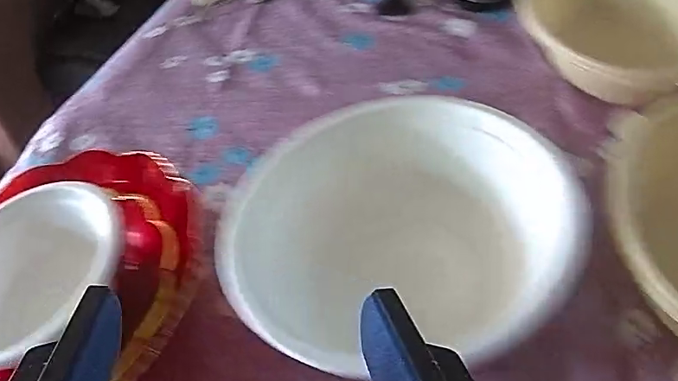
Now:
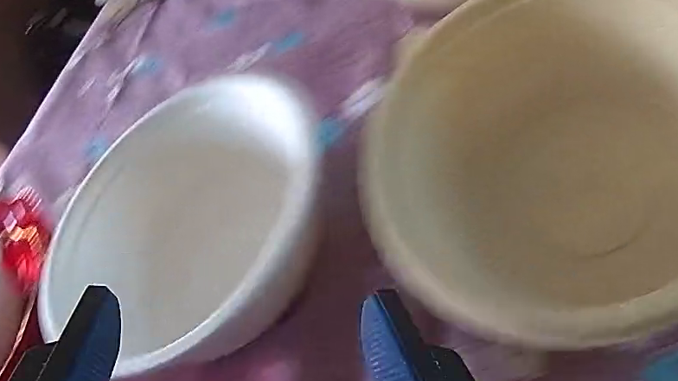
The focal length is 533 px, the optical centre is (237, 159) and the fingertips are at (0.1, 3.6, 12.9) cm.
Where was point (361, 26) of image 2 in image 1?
[524, 90]
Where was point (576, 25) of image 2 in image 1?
out of view
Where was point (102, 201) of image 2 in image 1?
[288, 185]
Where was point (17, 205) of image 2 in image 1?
[126, 161]
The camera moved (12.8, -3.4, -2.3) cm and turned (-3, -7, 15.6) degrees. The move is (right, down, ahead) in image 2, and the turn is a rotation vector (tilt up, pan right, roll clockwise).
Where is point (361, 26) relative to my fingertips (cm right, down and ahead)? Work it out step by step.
Same point in image 1: (524, 90)
Lens distortion: too large to triangulate
Depth by eye ≈ 30.9 cm
Right of the camera ≈ 7.5 cm
Down from the camera ≈ -8.0 cm
From the fingertips = (right, down, depth) − fingertips = (7.5, -8.0, 30.9) − (0.1, 3.6, 12.9) = (7.4, -11.6, 18.0) cm
Would the fingertips close on that exact spot? no
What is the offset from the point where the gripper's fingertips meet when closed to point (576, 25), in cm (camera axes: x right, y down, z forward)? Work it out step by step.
Same point in image 1: out of view, so can't triangulate
Depth by eye ≈ 17.1 cm
Right of the camera ≈ 13.1 cm
Down from the camera ≈ -5.2 cm
From the fingertips = (right, down, depth) − fingertips = (13.1, -5.2, 17.1) − (0.1, 3.6, 12.9) = (13.0, -8.8, 4.2) cm
Would the fingertips close on that exact spot? no
